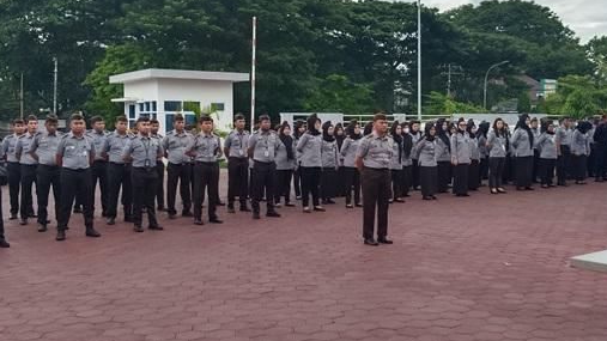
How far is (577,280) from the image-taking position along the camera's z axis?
650 cm

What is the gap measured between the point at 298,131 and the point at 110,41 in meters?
27.5

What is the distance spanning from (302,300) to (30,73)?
35.6 meters

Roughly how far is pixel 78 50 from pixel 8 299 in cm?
3316

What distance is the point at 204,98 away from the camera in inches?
1040

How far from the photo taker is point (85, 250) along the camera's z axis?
8.87 metres

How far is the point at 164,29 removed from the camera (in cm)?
3182

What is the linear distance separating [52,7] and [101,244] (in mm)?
28885

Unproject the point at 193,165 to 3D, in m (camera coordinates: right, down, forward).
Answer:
(-1.80, -0.08, 11.49)

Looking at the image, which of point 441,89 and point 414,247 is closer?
point 414,247

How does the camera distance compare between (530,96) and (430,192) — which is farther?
(530,96)

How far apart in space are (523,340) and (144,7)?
32.4m

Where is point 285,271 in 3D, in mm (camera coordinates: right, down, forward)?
(-183, 1054, 7275)

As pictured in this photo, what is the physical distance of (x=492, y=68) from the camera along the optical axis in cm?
4635

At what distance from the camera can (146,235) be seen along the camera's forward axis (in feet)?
32.8

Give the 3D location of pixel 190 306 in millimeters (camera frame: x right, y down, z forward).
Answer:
(-949, 1158, 5959)

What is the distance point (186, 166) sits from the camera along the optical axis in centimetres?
1188

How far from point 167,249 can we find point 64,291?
2185 mm

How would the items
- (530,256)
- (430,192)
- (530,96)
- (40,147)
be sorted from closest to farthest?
(530,256)
(40,147)
(430,192)
(530,96)

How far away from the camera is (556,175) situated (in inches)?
692

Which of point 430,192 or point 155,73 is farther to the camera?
point 155,73

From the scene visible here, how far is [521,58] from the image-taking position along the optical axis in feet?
153

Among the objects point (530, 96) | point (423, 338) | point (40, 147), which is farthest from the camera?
point (530, 96)
